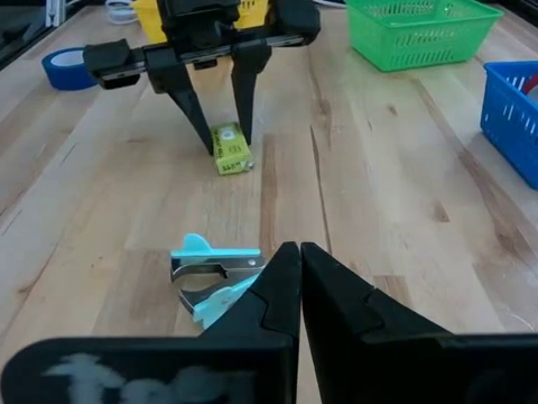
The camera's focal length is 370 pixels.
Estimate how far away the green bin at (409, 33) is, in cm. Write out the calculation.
True size ~ 15.6 cm
Edges: (350, 35), (485, 35)
Apparent size = 485 - 350 = 135 px
Depth = focal length * true size / apparent size = 370 * 15.6 / 135 = 42.8 cm
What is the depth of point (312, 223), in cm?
25.0
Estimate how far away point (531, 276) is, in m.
0.22
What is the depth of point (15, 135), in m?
0.33
